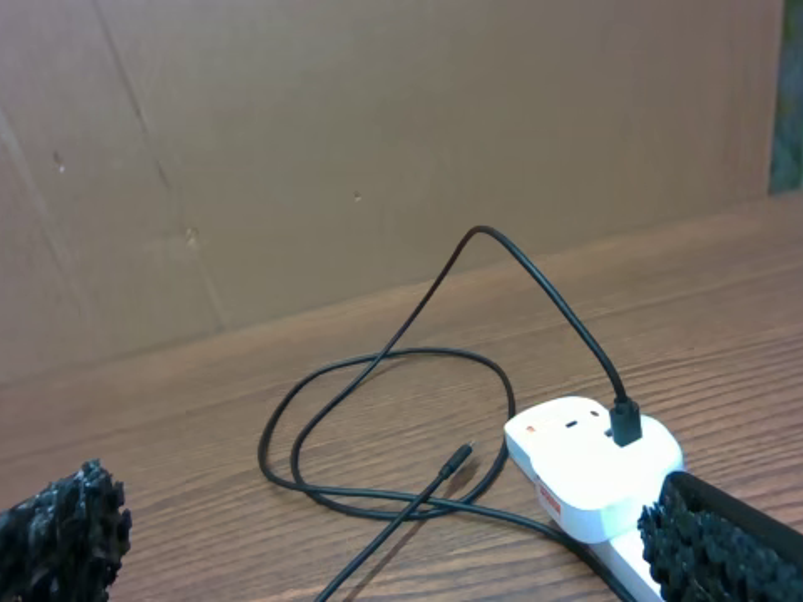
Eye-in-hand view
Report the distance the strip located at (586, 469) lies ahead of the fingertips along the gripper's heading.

13.2 cm.

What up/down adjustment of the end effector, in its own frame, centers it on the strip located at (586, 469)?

Down by 11.1 cm.

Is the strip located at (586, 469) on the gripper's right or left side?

Right.

